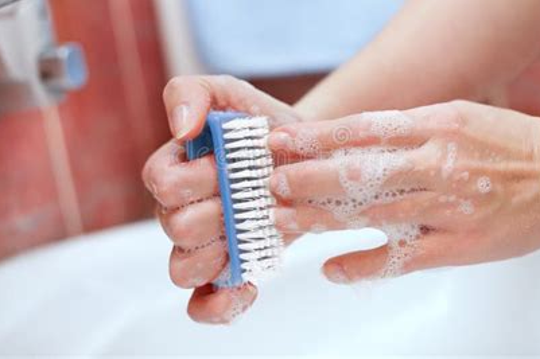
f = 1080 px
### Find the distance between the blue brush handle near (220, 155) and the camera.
Roughly 517 millimeters

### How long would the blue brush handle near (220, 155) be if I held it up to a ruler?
Roughly 85 millimeters

